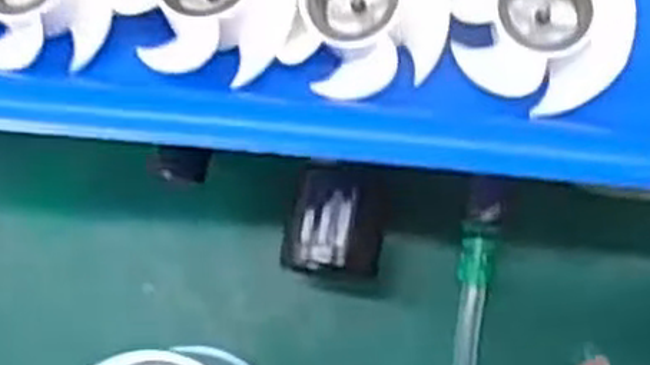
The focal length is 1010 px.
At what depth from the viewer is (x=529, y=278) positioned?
0.983ft

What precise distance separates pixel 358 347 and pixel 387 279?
22 millimetres

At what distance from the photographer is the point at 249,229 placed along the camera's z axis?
313 mm

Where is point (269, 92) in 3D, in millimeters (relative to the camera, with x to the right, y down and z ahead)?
(-13, -22, 246)

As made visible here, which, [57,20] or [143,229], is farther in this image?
[143,229]

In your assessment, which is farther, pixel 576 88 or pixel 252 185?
pixel 252 185

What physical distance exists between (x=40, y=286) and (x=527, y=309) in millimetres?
147

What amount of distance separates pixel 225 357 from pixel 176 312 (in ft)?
0.074

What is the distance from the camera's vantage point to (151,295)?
12.31 inches

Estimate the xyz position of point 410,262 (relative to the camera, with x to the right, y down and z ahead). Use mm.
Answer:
(26, 25, 315)

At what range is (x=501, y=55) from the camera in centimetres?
24.3

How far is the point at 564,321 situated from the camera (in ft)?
0.986

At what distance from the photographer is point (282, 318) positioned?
0.306 m

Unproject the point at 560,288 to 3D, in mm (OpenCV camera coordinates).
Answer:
(70, 32, 300)

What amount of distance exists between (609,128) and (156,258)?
145mm

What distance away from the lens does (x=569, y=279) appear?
0.984 ft

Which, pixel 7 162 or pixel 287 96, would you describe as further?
pixel 7 162

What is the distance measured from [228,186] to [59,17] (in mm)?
81

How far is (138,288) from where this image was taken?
0.314m

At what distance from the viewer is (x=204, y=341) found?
306 millimetres

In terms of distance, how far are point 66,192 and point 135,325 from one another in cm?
4.8
